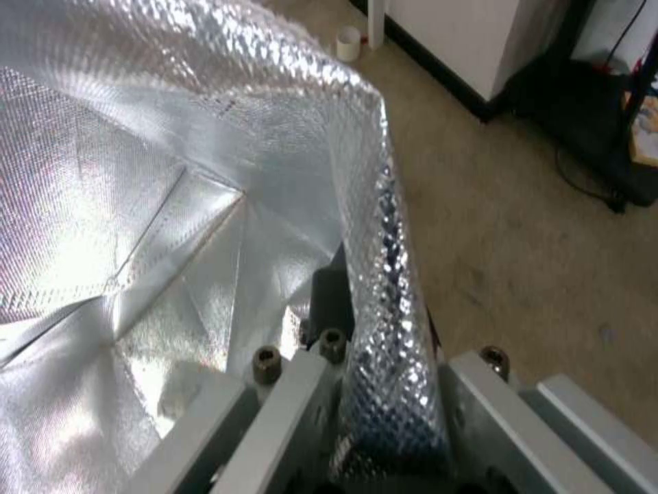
The point at (595, 313) is it farther from camera than the point at (399, 139)?
No

depth check: the point at (440, 111) beyond the point at (436, 253)?
Yes

Could you work out the distance between the point at (440, 111) and the point at (436, 253)? Answer in a sentence.
The direct distance between the point at (440, 111) and the point at (436, 253) works out to 38.5 cm.

Give me the range from the camera to the point at (504, 263). Answer in a sentence.
The scene depth at the point at (504, 263) is 78.3 cm.

How far away does the point at (587, 353) sit from the point where this was shot? Answer in a sentence.
Measured from the camera, the point at (587, 353) is 68.6 cm away.

Work out how far the point at (630, 416) is from the camera's viewpoint. Answer in a sentence.
From where the picture was taken, the point at (630, 416) is about 63.2 cm away.

How far is the point at (399, 139) from the point at (504, 263)? Answer in a sentence.
The point at (504, 263) lies at a distance from the point at (399, 139) of about 38.1 cm.

